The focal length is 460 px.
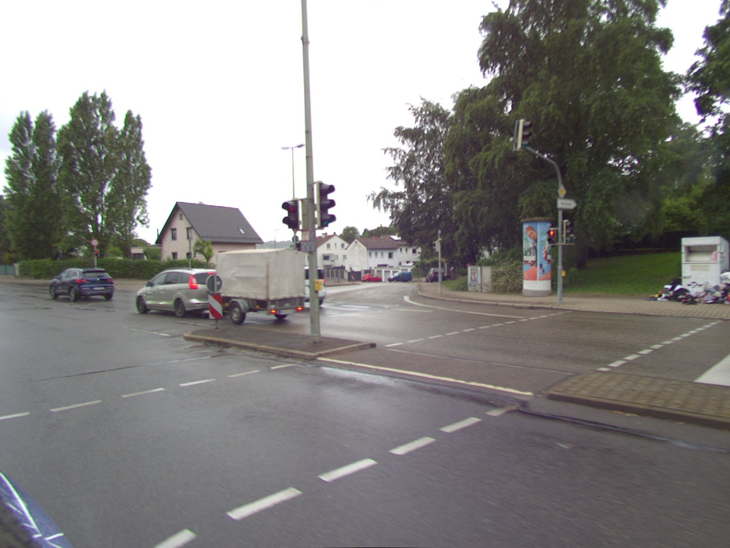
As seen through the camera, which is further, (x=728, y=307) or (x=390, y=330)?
(x=728, y=307)

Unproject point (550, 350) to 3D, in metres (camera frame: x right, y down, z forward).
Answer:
(3.41, 1.37, 8.27)

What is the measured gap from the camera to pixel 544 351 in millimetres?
8322

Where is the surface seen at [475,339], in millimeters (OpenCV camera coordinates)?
(2424, 1391, 9935)

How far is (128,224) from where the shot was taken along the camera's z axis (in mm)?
41460

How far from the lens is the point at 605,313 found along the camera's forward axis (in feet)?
50.1

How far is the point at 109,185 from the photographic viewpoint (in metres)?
44.9

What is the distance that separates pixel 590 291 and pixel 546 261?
10.1ft

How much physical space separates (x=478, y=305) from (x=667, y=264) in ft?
59.6

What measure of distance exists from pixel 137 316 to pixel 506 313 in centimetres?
1305

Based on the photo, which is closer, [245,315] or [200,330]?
[200,330]

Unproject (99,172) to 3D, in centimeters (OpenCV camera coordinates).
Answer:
(-2470, -914, 4310)

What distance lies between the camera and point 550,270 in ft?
65.6

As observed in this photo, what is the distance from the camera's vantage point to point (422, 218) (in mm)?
36703

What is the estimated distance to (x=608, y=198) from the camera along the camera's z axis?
19.9 meters

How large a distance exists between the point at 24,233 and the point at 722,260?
53.3 meters

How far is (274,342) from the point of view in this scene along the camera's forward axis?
363 inches

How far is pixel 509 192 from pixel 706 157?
26.1 feet

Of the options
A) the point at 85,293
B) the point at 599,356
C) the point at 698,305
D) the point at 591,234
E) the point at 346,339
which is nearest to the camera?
the point at 599,356

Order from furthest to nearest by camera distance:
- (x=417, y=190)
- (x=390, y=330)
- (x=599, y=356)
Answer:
(x=417, y=190) → (x=390, y=330) → (x=599, y=356)

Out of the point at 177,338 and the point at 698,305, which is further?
the point at 698,305

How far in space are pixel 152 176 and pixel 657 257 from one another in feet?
143

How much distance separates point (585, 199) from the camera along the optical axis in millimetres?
21106
